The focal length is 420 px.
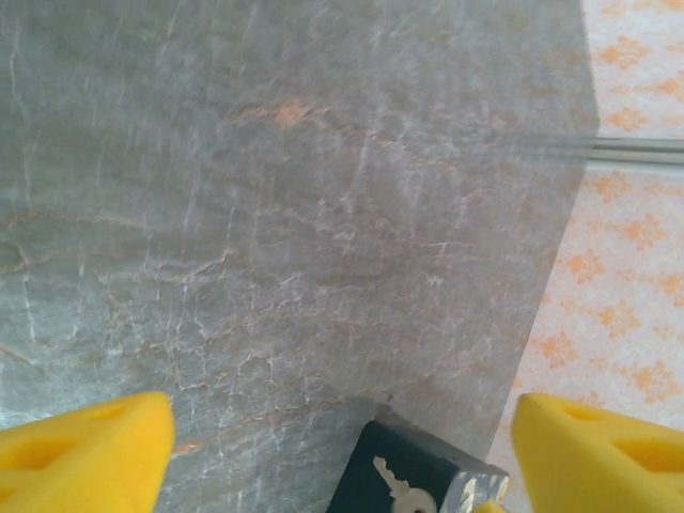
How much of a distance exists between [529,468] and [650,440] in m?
0.025

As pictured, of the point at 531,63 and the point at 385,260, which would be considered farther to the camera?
the point at 531,63

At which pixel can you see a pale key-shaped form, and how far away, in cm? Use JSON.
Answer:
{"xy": [401, 486], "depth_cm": 28.8}

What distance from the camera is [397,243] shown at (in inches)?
11.77

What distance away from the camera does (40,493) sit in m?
0.056

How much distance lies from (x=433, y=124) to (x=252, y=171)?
16.0cm

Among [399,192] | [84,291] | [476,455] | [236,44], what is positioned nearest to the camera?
[84,291]

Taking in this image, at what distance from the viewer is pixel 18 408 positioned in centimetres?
14.5

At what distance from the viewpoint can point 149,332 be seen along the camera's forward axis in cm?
17.4

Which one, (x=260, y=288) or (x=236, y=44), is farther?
(x=260, y=288)

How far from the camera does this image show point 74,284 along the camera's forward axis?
14.9 cm

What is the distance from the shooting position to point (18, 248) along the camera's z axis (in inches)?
5.28

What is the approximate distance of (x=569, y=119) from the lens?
0.535 meters

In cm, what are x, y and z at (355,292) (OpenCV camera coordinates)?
(1.2, 2.3, 27.4)

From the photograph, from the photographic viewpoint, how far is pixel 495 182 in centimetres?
40.4

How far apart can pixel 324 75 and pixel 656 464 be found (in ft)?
0.660

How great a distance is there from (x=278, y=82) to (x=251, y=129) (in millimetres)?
26

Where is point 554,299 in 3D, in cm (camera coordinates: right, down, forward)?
(34.8, 6.8, 67.0)
